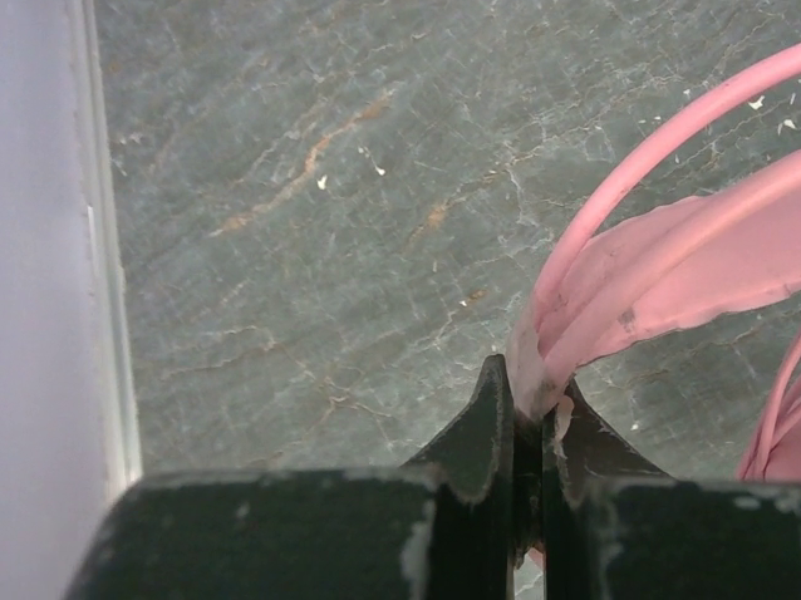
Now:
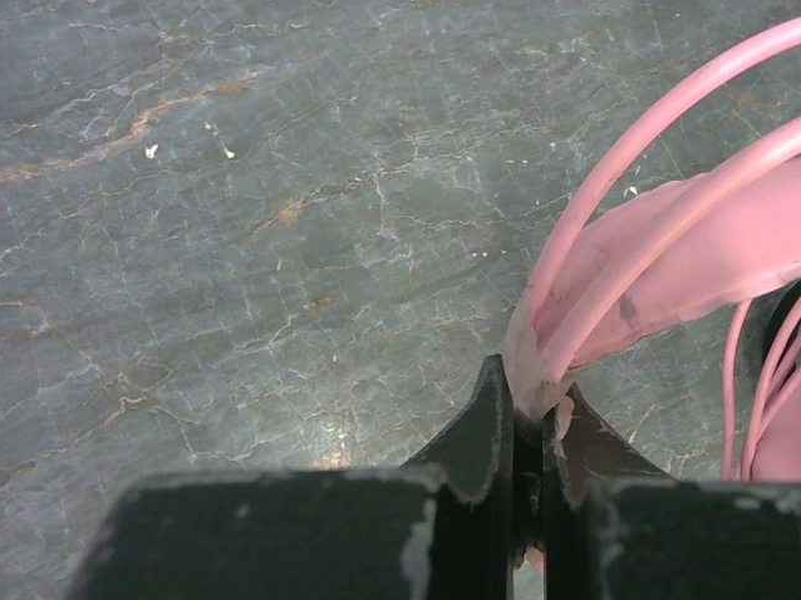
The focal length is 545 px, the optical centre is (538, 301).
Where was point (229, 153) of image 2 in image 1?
[380, 171]
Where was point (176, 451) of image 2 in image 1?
[376, 440]
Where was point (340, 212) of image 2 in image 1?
[481, 207]
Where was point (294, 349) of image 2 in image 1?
[457, 343]
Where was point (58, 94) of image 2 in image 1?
[253, 150]
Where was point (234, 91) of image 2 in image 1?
[376, 112]
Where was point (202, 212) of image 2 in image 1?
[367, 229]
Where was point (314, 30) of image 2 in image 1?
[435, 36]
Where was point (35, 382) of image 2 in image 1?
[272, 388]
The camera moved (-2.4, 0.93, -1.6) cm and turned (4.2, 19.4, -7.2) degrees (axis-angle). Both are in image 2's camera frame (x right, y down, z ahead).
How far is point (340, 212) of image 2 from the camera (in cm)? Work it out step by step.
Same point in image 1: (481, 207)
Lens distortion: small
Without the rotation = (481, 207) rotated by (-4.2, -19.4, 7.2) degrees = (293, 222)
Disparity in x = 293 - 340 = -47 px
Pixels from centre = 293 - 538 = -245 px
Depth = (focal length * move right - pixels from centre * move ahead) / disparity = (545 * (-2.4) - (-245) * (-1.6)) / (-47) = (-1308 - 392) / (-47) = -1700 / (-47) = 36.2 cm
